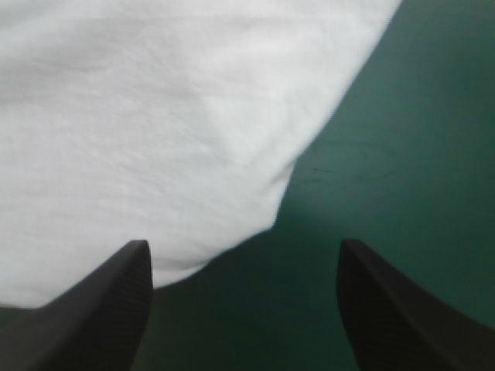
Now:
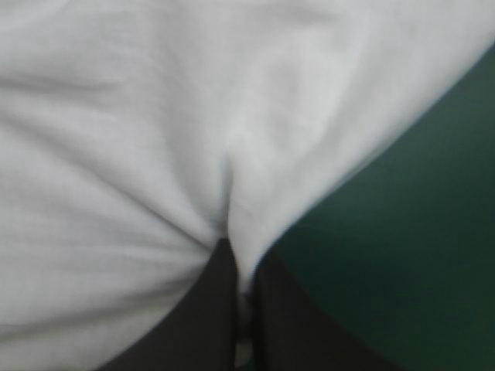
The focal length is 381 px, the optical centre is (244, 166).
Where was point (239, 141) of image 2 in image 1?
[214, 124]
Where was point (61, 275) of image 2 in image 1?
[91, 225]
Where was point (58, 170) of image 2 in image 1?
[87, 151]
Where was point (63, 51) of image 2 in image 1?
[89, 70]
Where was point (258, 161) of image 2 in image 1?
[228, 138]
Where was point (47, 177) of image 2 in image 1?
[80, 156]
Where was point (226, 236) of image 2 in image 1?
moved
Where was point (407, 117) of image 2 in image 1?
[333, 101]
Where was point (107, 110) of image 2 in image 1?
[120, 109]
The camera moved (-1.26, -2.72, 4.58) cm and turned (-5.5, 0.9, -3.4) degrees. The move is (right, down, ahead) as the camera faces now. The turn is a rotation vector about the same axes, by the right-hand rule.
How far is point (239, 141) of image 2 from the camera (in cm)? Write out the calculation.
Match in image 1: (214, 124)
Lens distortion: small
With the camera's turn undone = (214, 124) rotated by (5.5, -0.9, 3.4) degrees = (211, 84)
Parallax in y = 84 - 141 = -57 px
Pixels from centre = 84 - 166 = -82 px
Depth = (focal length · move down - pixels from centre · move ahead) / parallax = (381 · (-2.72) - (-82) · 4.58) / (-57) = (-1036.32 - (-375.56)) / (-57) = -660.76 / (-57) = 11.6 cm
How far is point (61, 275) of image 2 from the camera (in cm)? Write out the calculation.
Match in image 1: (91, 225)
Lens distortion: small
With the camera's turn undone = (91, 225) rotated by (5.5, -0.9, 3.4) degrees = (83, 179)
Parallax in y = 179 - 275 = -96 px
Pixels from centre = 179 - 166 = 13 px
Depth = (focal length · move down - pixels from centre · move ahead) / parallax = (381 · (-2.72) - 13 · 4.58) / (-96) = (-1036.32 - 59.54) / (-96) = -1095.86 / (-96) = 11.4 cm
